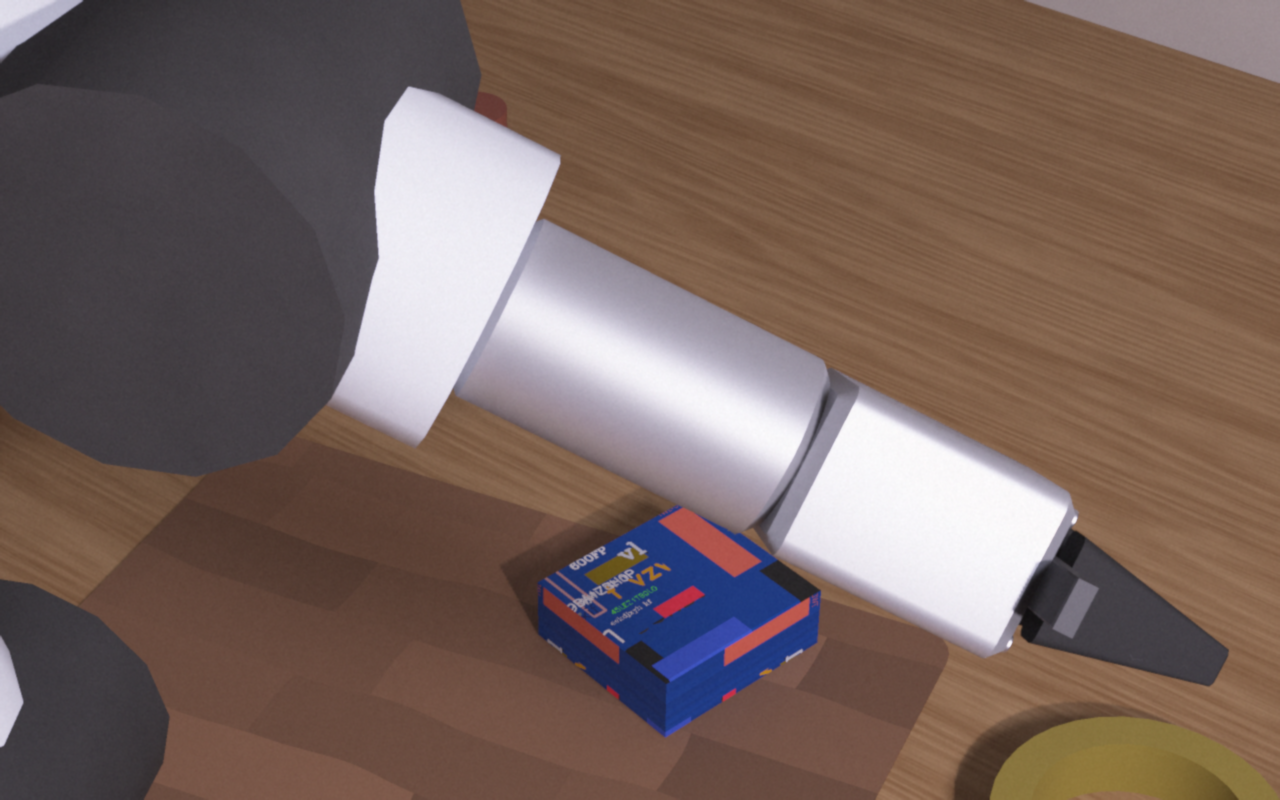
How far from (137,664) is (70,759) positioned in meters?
0.045

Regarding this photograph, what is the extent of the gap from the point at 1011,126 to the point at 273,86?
810 mm

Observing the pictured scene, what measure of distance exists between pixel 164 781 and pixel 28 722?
0.599 ft

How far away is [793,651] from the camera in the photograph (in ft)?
2.988

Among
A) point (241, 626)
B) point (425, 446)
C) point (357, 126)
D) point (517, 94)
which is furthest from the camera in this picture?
point (517, 94)

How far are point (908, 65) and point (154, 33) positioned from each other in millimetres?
855

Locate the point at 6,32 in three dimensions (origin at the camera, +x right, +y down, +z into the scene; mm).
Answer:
(-134, -78, 500)

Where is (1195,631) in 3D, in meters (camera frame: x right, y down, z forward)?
(0.130, 0.054, 0.554)

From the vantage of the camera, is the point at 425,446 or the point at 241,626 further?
the point at 425,446

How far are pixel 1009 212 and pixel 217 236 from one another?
0.749 meters

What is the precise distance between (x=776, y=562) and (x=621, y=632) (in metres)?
0.072

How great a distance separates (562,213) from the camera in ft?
3.843

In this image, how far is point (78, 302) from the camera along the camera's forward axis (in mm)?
499

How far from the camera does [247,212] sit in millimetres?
475

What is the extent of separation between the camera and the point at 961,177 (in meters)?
1.202

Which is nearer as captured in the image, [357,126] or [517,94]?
[357,126]

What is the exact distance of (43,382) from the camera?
0.514 meters

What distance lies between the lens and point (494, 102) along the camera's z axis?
1.053 m

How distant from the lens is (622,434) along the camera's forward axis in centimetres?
53.1

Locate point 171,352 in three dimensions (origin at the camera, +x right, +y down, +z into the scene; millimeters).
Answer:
(-99, -10, 501)

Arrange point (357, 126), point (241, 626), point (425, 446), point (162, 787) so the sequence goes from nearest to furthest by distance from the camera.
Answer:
point (357, 126) → point (162, 787) → point (241, 626) → point (425, 446)

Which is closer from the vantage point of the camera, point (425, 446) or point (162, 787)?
point (162, 787)

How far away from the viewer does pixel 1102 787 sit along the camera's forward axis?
86.0 centimetres
